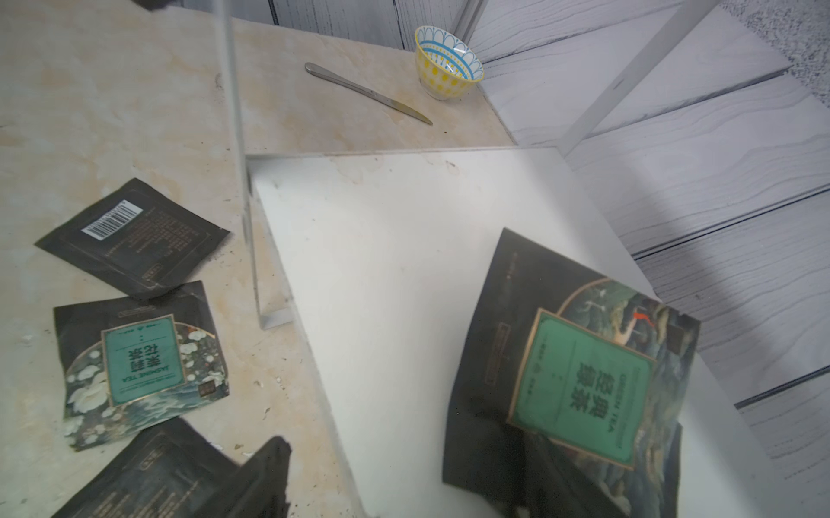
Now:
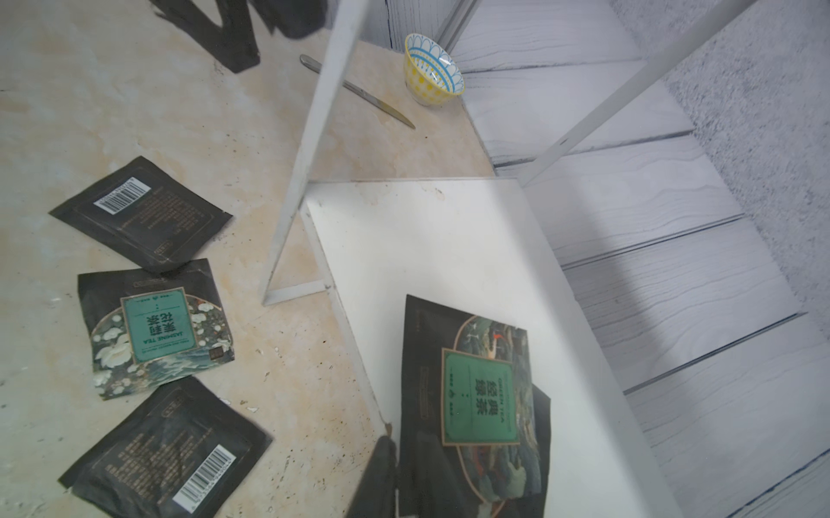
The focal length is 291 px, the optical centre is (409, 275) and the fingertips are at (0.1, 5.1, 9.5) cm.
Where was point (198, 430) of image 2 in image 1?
[181, 484]
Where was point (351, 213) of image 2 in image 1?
[322, 196]
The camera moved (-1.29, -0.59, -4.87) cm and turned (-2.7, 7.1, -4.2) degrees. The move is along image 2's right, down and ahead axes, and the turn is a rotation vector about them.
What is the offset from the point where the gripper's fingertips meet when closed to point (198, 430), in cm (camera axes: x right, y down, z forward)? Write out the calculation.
Match in image 1: (181, 484)
Lens distortion: small
Without the rotation = (181, 484) rotated by (2.7, -7.1, 4.2) degrees = (109, 467)
Parallax in x = 109 − 198 = -89 px
Pixels from centre = 109 − 409 = -300 px
Depth = (focal length × move right − pixels from centre × move ahead) / parallax = (291 × (-1.29) − (-300) × (-4.87)) / (-89) = (-375.39 − 1461) / (-89) = -1836.39 / (-89) = 20.6 cm
Right of the camera ≈ -14.9 cm
Down from the camera ≈ 10.2 cm
Offset = (right, down, depth) − fingertips = (-14.9, 10.2, 20.6) − (0.1, 5.1, 9.5) = (-15.0, 5.1, 11.1) cm
Between the fingers? no
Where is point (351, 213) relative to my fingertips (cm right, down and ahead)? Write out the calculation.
Match in image 1: (322, 196)
Lens distortion: small
Without the rotation = (322, 196) rotated by (2.7, -7.1, 4.2) degrees = (286, 169)
Parallax in x = 286 − 351 = -65 px
Pixels from centre = 286 − 409 = -123 px
Depth = (focal length × move right − pixels from centre × move ahead) / parallax = (291 × (-1.29) − (-123) × (-4.87)) / (-65) = (-375.39 − 599.01) / (-65) = -974.4 / (-65) = 15.0 cm
Right of the camera ≈ -3.0 cm
Down from the camera ≈ -3.0 cm
Offset = (right, down, depth) − fingertips = (-3.0, -3.0, 15.0) − (0.1, 5.1, 9.5) = (-3.1, -8.1, 5.5) cm
Between the fingers? no
